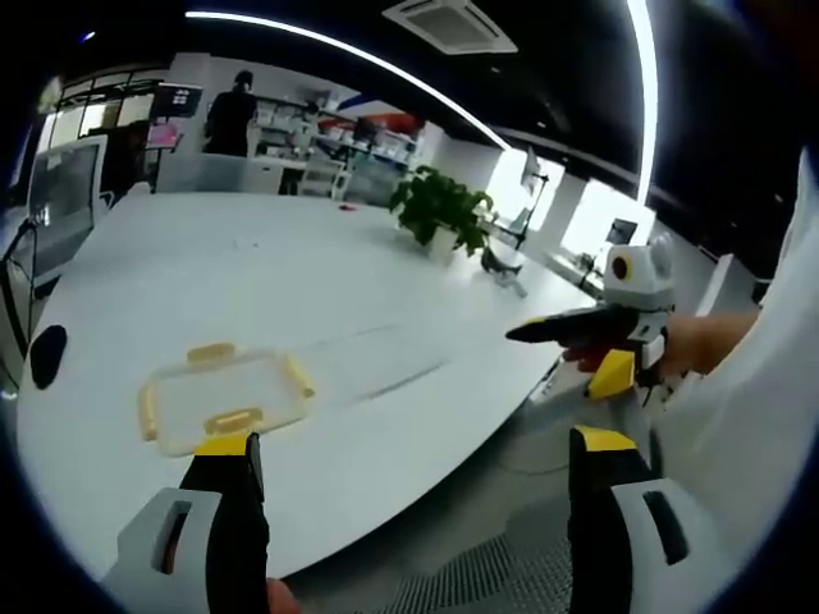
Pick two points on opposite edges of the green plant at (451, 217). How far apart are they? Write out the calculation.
True size: about 32.8 cm
Edge pixels: (395, 191), (486, 234)
Size in the image = sqrt((486 - 395)^2 + (234 - 191)^2) = 101 px
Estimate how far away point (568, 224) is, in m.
4.846
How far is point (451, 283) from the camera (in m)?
0.761
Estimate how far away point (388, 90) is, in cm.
425.7
